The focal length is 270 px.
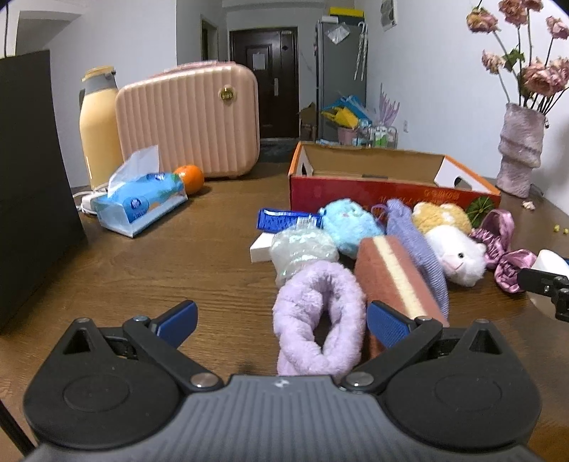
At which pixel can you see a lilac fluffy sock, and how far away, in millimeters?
[316,320], 175 millimeters

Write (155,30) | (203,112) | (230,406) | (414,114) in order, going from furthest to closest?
1. (155,30)
2. (414,114)
3. (203,112)
4. (230,406)

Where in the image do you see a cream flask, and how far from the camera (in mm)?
[98,124], 466 mm

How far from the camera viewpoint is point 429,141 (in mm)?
1380

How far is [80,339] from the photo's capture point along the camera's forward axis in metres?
0.072

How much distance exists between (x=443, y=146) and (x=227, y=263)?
4.709 feet

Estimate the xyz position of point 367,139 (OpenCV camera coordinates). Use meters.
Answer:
(0.698, -0.807, 2.008)

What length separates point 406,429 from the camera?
0.130ft

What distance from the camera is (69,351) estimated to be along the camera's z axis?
0.209 feet

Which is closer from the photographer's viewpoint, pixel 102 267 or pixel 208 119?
pixel 102 267

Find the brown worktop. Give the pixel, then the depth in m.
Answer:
[170,263], 0.299 m

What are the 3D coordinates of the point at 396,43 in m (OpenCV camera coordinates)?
(0.917, -1.570, 1.573)

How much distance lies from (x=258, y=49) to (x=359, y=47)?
226.3 cm

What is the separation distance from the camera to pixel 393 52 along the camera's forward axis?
1680 millimetres

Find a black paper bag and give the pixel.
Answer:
(25,177)

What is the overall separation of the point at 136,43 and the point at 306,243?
10.127ft

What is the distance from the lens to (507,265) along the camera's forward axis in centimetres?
23.0

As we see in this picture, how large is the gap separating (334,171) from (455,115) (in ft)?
3.454

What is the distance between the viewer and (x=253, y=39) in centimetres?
368.7

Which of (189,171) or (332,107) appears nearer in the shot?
(189,171)

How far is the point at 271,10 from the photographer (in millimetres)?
3344
